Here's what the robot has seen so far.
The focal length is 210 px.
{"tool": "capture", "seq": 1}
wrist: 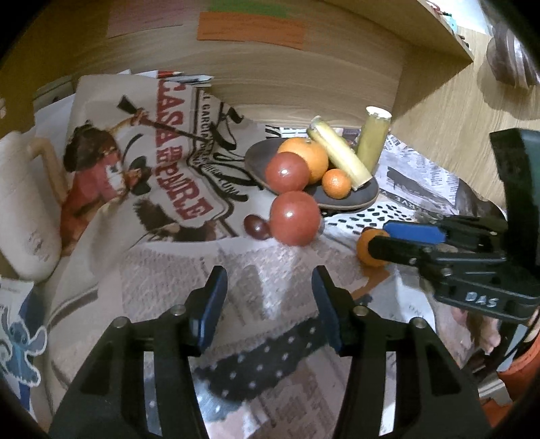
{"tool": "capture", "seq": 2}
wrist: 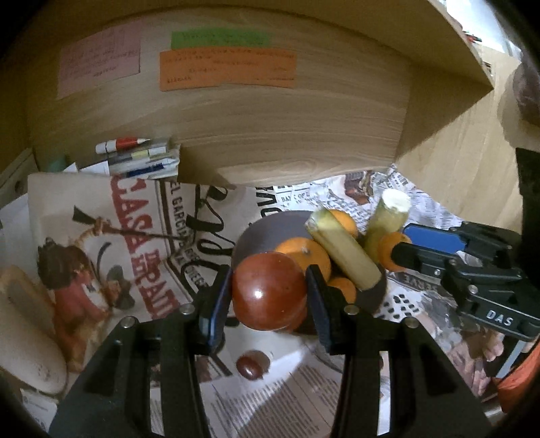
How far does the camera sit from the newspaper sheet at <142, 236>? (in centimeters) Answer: Looks like 20.3 cm.
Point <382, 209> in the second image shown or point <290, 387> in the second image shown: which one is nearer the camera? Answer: Point <290, 387> in the second image shown, it seems.
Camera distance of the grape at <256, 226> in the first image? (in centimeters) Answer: Estimated at 18.6 cm.
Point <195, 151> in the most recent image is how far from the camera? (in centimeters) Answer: 29.6 cm from the camera.
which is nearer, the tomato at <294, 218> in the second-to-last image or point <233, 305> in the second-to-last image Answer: Point <233, 305> in the second-to-last image is the nearer one.
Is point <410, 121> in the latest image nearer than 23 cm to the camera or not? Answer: no
